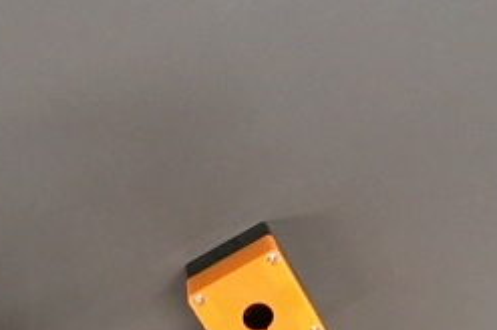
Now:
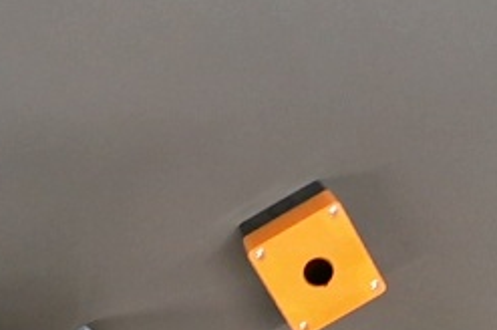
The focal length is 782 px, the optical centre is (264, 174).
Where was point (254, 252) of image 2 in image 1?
[194, 297]
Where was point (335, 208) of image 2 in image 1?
[274, 254]
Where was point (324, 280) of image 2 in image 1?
[264, 325]
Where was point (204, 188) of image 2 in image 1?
[149, 228]
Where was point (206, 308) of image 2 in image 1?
out of view
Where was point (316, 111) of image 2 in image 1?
[261, 154]
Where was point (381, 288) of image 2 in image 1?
out of view
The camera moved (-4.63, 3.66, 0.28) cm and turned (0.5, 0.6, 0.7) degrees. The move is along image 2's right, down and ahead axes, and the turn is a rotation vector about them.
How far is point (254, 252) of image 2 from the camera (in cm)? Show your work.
Same point in image 1: (194, 297)
Lens distortion: small
With the camera's turn undone = (194, 297) rotated by (-0.5, -0.6, -0.7) degrees = (187, 305)
Shift in x = 187 - 254 = -67 px
Pixels from centre = 187 - 264 = -77 px
Depth = (focal length · move right - pixels from centre · move ahead) / shift = (782 · (-4.63) - (-77) · 0.28) / (-67) = (-3620.66 - (-21.56)) / (-67) = -3599.1 / (-67) = 53.7 cm
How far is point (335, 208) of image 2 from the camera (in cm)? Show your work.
Same point in image 1: (274, 254)
Lens distortion: small
With the camera's turn undone = (274, 254) rotated by (-0.5, -0.6, -0.7) degrees = (267, 261)
Shift in x = 267 - 335 = -68 px
Pixels from centre = 267 - 264 = 3 px
Depth = (focal length · move right - pixels from centre · move ahead) / shift = (782 · (-4.63) - 3 · 0.28) / (-68) = (-3620.66 - 0.84) / (-68) = -3621.5 / (-68) = 53.3 cm
